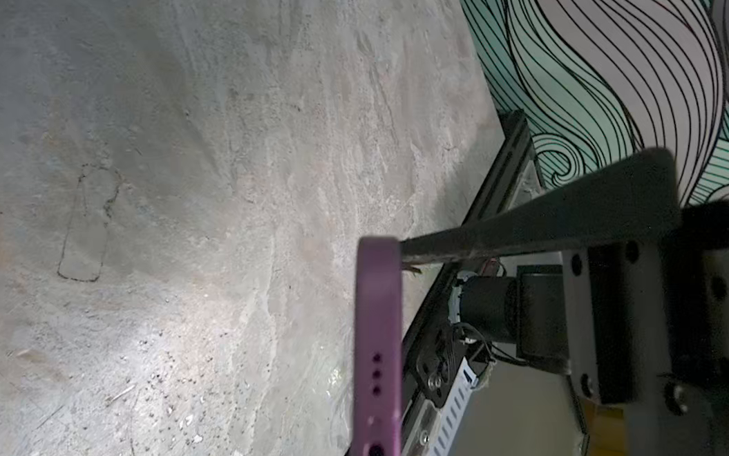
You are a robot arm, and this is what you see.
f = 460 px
distance camera pixel [516, 7] 592 millimetres
Estimate how far pixel [678, 50] lies from pixel [199, 435] in the physical scene. 615 millimetres
Compute the depth of pixel [74, 294] in camera coordinates. 227 millimetres
